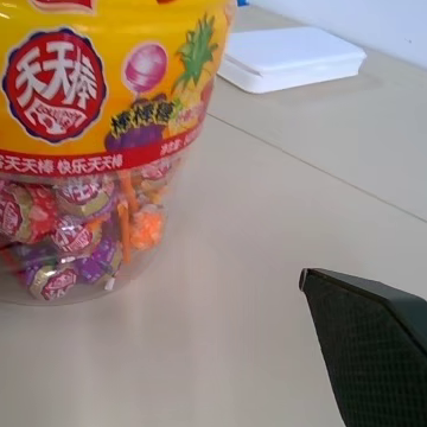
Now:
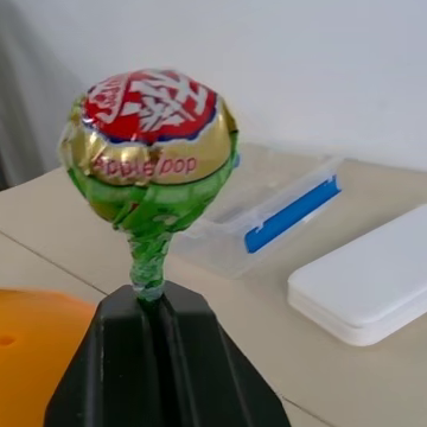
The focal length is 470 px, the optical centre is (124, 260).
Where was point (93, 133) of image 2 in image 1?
moved
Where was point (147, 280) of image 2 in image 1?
moved
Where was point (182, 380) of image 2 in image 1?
on the gripper
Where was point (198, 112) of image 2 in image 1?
moved
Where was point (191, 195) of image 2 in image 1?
moved
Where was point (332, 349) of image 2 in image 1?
[216, 85]
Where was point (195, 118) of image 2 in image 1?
moved
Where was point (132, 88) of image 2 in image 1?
moved
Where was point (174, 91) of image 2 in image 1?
moved
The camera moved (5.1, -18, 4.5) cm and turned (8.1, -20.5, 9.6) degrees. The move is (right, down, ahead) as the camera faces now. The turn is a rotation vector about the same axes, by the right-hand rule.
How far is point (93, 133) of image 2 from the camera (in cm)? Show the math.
In image 1: it moved, so can't triangulate
Depth ≈ 7.5 cm
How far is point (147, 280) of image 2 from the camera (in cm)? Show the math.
In image 1: it moved, so can't triangulate
Depth ≈ 8.5 cm
